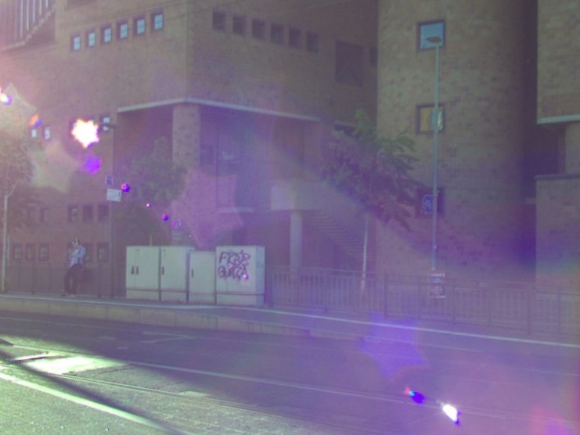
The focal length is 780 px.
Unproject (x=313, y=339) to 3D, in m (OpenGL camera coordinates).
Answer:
(0.38, -2.08, -13.66)

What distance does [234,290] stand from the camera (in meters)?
17.9

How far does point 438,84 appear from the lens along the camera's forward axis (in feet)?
106

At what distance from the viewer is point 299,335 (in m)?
13.8

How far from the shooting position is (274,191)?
38.7 meters

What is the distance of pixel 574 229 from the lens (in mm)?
29352

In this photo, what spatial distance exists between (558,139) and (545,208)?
289 inches

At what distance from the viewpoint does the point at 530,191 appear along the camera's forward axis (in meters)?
37.0

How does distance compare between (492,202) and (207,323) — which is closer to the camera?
(207,323)

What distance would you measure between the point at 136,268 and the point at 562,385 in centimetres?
1235

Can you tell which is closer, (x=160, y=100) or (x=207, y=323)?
(x=207, y=323)

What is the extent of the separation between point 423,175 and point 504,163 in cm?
321

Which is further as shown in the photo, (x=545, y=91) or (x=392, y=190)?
(x=545, y=91)

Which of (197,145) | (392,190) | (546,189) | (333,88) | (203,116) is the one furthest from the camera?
(333,88)

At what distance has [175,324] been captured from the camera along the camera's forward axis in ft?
49.9

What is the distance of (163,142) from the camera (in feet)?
134

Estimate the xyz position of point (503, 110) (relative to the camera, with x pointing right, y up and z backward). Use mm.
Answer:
(8434, 4141, -32615)

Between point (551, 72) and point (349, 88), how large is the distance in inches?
575

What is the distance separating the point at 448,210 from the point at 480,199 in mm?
1311

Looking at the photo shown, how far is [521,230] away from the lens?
33522mm

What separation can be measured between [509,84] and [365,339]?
21946 millimetres

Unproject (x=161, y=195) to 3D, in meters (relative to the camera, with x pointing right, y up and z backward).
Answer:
(-5.35, 0.86, -31.96)

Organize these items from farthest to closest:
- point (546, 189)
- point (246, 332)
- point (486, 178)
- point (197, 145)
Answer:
point (197, 145) → point (486, 178) → point (546, 189) → point (246, 332)
